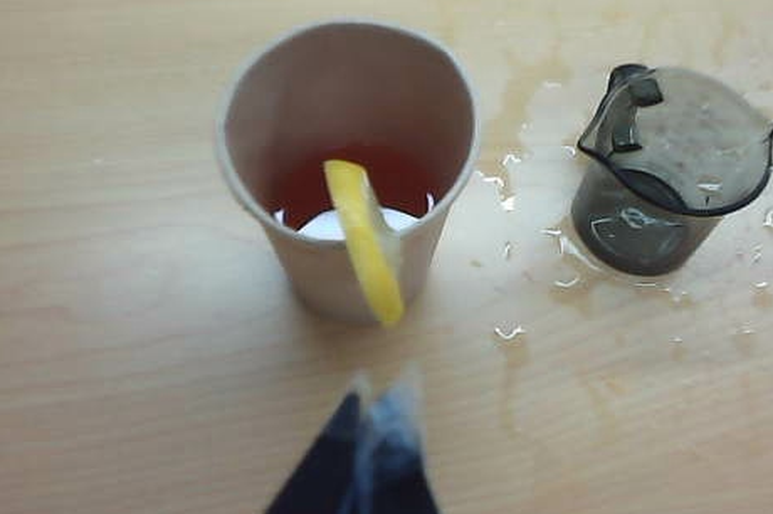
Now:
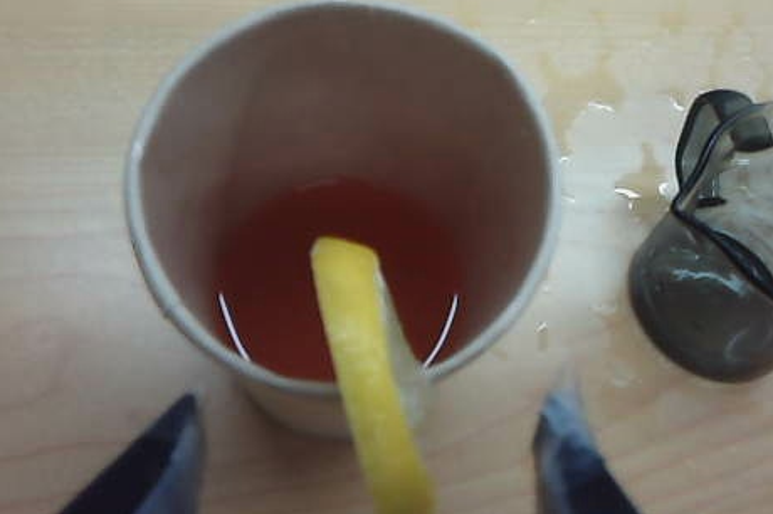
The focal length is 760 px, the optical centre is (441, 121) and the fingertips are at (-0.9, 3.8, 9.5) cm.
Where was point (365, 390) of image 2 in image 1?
[354, 228]
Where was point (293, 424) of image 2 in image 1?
[330, 311]
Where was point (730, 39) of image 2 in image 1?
[658, 26]
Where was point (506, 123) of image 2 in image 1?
[452, 93]
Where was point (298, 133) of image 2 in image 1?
[320, 111]
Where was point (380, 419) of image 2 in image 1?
[363, 243]
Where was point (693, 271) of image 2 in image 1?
[607, 194]
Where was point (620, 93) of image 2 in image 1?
[569, 73]
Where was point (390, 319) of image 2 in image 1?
[372, 199]
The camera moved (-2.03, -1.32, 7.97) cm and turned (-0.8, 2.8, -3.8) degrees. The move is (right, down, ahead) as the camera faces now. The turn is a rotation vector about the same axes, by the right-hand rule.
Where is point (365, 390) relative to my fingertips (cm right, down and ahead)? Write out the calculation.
In image 1: (354, 228)
Lens distortion: small
Without the rotation = (354, 228) rotated by (0.8, -2.8, 3.8) degrees = (310, 211)
Shift in y = 211 − 390 = -179 px
Pixels from centre = 211 − 121 = 90 px
Depth = (focal length × move down − pixels from centre × move ahead) / shift = (760 × (-1.32) − 90 × 7.97) / (-179) = (-1003.2 − 717.3) / (-179) = -1720.5 / (-179) = 9.6 cm
Right of the camera = (x − centre x) × depth / focal length = (365 − 441) × 9.6 / 760 = -1.0 cm
Down from the camera = (y − centre y) × depth / focal length = (390 − 121) × 9.6 / 760 = 3.4 cm
Offset = (right, down, depth) − fingertips = (-1.0, 3.4, 9.6) − (-0.9, 3.8, 9.5) = (-0.1, -0.4, 0.1) cm
Between the fingers? yes
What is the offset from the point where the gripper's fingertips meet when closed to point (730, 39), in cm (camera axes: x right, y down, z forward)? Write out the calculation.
In image 1: (658, 26)
Lens distortion: small
Without the rotation = (658, 26) rotated by (0.8, -2.8, 3.8) degrees = (625, 30)
Shift in x = 625 − 730 = -105 px
Pixels from centre = 625 − 441 = 184 px
Depth = (focal length × move right − pixels from centre × move ahead) / shift = (760 × (-2.03) − 184 × 7.97) / (-105) = (-1542.8 − 1466.48) / (-105) = -3009.28 / (-105) = 28.7 cm
Right of the camera = (x − centre x) × depth / focal length = (730 − 441) × 28.7 / 760 = 10.9 cm
Down from the camera = (y − centre y) × depth / focal length = (39 − 121) × 28.7 / 760 = -3.1 cm
Offset = (right, down, depth) − fingertips = (10.9, -3.1, 28.7) − (-0.9, 3.8, 9.5) = (11.8, -6.9, 19.2) cm
Between the fingers? no
